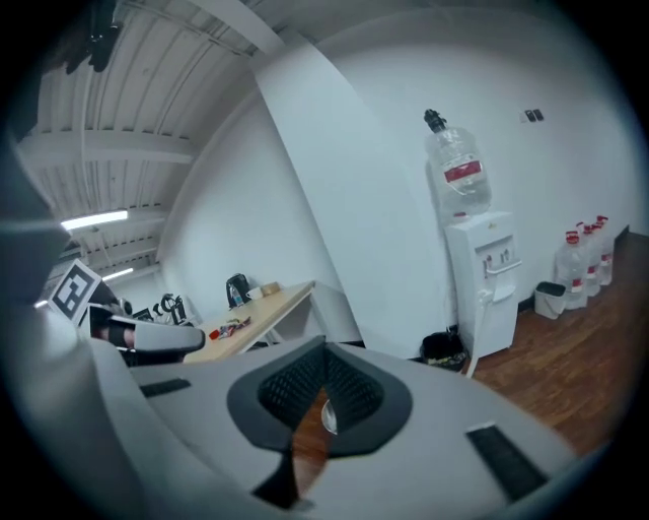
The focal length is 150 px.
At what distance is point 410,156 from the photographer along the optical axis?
0.794m

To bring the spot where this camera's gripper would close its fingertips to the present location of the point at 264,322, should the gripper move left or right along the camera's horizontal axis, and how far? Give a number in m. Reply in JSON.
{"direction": "left", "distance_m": 0.307}

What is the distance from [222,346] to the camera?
0.576m

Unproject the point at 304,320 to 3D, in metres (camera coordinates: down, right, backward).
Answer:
(0.632, -0.183, -1.453)

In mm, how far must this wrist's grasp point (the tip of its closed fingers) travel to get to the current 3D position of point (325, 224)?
797

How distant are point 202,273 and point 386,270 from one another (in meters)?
2.754

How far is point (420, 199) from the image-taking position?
83.8 centimetres

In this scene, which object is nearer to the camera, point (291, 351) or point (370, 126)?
point (291, 351)

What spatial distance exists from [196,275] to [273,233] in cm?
216.7

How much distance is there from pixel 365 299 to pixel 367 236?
0.371m

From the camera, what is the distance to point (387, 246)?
75.9 cm

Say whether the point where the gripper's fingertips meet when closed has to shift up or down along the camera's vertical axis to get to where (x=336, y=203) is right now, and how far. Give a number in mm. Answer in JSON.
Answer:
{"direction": "up", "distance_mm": 348}

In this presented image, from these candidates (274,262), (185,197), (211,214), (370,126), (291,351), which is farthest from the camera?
(185,197)

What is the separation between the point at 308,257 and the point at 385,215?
2.365ft

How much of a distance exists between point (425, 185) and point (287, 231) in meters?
1.089

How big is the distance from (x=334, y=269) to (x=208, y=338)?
0.991 metres

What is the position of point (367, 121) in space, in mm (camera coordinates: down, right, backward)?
(-718, 236, -633)

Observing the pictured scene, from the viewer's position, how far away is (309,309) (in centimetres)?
138.8

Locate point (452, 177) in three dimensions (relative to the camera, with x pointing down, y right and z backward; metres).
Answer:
(-0.394, 0.640, -0.567)

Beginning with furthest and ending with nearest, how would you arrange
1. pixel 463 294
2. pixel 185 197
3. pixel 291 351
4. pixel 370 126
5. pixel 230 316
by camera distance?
pixel 185 197
pixel 230 316
pixel 463 294
pixel 370 126
pixel 291 351

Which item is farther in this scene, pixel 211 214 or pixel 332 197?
pixel 211 214

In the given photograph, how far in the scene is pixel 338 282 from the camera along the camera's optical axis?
3.954ft

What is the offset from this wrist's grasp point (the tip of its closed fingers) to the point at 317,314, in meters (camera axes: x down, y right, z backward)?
(0.437, -0.037, -1.154)

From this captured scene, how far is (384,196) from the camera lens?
70.7 cm

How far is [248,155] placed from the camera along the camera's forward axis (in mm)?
1268

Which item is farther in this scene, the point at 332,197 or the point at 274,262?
the point at 274,262

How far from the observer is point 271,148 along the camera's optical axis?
1.157m
